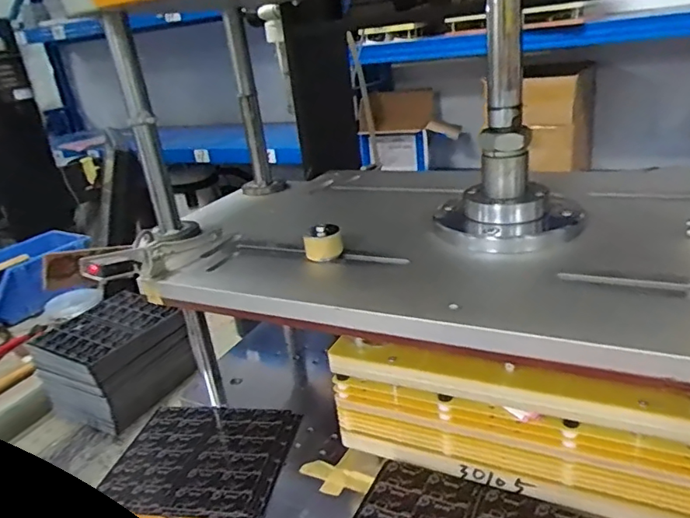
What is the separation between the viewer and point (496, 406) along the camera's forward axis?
40.6 centimetres

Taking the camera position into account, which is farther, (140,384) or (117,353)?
(140,384)

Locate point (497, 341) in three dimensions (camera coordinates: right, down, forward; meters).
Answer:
(0.100, 0.054, 0.350)

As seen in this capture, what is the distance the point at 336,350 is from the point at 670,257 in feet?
0.910

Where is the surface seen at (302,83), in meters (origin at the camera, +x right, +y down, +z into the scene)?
(-0.057, -0.237, 0.724)

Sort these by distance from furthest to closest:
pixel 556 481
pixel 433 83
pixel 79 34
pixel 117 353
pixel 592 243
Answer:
pixel 433 83, pixel 79 34, pixel 117 353, pixel 592 243, pixel 556 481

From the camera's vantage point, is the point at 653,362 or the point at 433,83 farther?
the point at 433,83

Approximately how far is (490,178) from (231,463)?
368 millimetres

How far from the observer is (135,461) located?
54.3 centimetres

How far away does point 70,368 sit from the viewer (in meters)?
0.675

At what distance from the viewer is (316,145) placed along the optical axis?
2.475 feet

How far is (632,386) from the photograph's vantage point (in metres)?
0.364

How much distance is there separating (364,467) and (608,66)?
60.49 inches

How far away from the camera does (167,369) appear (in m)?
0.777

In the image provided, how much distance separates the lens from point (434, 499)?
414 millimetres

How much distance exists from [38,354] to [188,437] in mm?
274

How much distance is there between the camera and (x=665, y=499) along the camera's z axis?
368 millimetres

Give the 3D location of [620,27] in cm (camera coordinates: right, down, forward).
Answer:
(70.8, -59.4, 137.8)

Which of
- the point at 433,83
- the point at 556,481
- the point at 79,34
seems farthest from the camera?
the point at 433,83

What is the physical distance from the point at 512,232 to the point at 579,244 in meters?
0.055

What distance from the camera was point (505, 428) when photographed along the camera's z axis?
1.341 feet

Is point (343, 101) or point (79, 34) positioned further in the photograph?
point (79, 34)

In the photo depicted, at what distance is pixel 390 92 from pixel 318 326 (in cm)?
151.6
